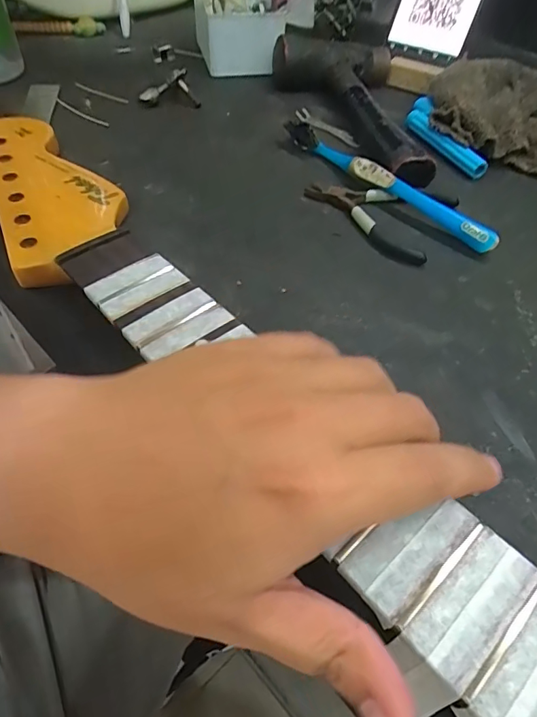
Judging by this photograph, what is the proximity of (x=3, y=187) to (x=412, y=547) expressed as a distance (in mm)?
310

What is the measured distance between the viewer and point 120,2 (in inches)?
18.76

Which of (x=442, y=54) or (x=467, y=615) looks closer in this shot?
(x=467, y=615)

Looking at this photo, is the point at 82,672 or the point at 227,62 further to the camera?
the point at 227,62

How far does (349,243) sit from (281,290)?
0.066m

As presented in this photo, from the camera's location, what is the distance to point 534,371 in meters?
0.248

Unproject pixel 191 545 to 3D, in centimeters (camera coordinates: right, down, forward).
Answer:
(-2.1, 5.1, 13.1)

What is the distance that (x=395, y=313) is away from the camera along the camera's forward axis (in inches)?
10.67

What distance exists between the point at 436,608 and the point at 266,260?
20.8 centimetres

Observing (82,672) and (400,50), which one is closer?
(82,672)

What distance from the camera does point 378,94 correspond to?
454mm

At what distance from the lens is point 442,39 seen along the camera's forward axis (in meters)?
0.446

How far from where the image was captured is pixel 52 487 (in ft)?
0.451

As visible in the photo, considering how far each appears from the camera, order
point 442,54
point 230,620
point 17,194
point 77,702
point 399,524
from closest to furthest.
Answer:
point 230,620
point 399,524
point 17,194
point 77,702
point 442,54

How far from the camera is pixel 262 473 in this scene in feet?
0.441

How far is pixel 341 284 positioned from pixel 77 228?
0.162m

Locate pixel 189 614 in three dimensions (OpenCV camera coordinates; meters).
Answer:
(-0.023, 0.075, 0.140)

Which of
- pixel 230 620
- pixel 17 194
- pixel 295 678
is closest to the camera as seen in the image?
pixel 230 620

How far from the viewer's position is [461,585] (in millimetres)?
153

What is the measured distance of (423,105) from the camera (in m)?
0.410

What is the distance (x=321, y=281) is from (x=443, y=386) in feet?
0.316

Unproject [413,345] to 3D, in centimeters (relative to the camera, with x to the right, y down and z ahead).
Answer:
(7.8, -0.7, 25.8)

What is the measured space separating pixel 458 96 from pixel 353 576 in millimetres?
375
